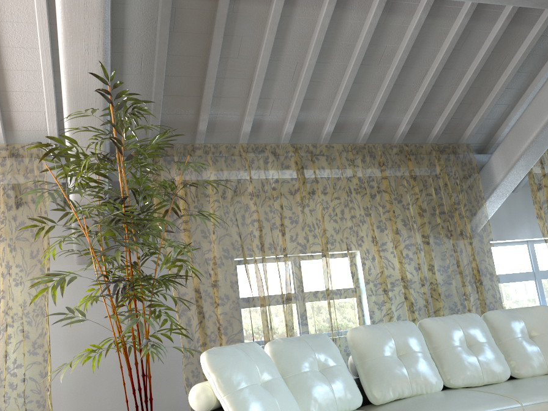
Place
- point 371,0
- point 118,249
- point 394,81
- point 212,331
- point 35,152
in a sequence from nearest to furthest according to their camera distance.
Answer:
point 118,249
point 371,0
point 394,81
point 212,331
point 35,152

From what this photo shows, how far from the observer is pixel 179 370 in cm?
528

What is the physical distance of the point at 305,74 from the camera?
4779 millimetres

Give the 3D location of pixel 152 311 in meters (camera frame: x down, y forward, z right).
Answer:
(0.69, 3.53, -0.80)

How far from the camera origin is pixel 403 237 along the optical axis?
1070 cm

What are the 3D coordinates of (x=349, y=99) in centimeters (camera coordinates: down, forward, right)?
(-101, 523, 72)

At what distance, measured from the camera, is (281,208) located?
48.8 ft

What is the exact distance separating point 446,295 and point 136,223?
27.6ft

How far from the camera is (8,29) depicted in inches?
152

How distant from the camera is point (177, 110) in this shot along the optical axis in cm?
481

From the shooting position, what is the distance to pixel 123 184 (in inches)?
137

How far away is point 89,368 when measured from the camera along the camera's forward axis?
5028 millimetres

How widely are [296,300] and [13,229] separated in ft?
19.1

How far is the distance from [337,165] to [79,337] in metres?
6.83

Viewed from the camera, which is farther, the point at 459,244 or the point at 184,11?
the point at 459,244

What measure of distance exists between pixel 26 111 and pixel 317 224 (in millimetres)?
6224

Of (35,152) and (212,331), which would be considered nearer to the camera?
(212,331)

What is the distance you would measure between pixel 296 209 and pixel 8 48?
7.37 m

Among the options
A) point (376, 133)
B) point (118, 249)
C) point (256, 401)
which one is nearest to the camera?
point (256, 401)

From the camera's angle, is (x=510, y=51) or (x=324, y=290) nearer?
(x=510, y=51)

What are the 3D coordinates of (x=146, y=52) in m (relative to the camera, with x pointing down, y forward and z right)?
(-1.21, 4.29, -1.01)

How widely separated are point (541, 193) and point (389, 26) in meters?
8.72

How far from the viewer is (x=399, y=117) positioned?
18.4 ft
